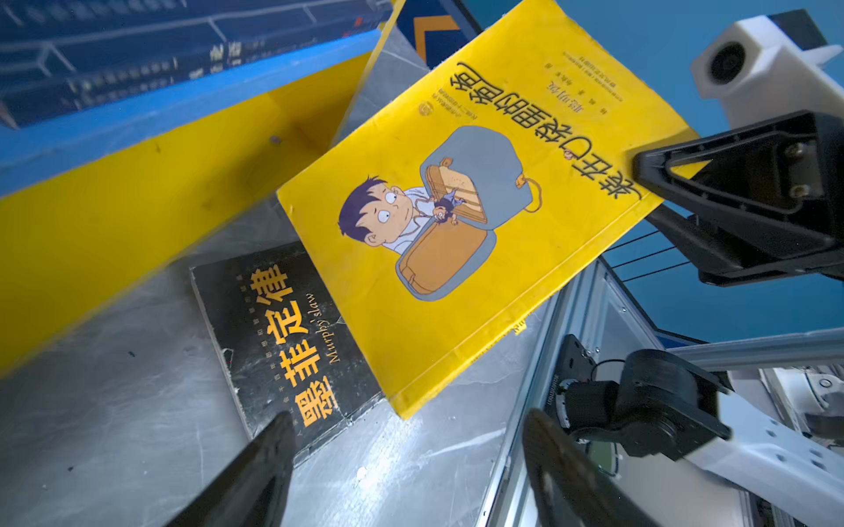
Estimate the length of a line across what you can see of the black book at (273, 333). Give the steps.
Real size ≈ 14.6 cm
Opposite edges: (234, 258), (329, 440)
Apparent size = sqrt((329 - 234)^2 + (440 - 258)^2) = 205 px
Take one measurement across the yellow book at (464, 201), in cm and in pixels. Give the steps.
Real size ≈ 20.7 cm
Opposite edges: (339, 308), (622, 66)
Apparent size = sqrt((622 - 339)^2 + (308 - 66)^2) = 372 px
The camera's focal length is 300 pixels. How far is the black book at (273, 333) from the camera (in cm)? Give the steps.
Distance from the camera = focal length * real size / apparent size = 300 * 14.6 / 205 = 21.4 cm
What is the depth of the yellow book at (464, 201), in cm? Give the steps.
Distance from the camera = focal length * real size / apparent size = 300 * 20.7 / 372 = 16.7 cm
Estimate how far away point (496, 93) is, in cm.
17.7
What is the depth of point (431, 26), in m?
0.520
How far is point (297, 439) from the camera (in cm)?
21.0
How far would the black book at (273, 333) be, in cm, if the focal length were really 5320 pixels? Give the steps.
Distance from the camera = focal length * real size / apparent size = 5320 * 14.6 / 205 = 378.9 cm
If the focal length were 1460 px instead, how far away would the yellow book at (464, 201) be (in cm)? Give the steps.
Distance from the camera = focal length * real size / apparent size = 1460 * 20.7 / 372 = 81.2 cm
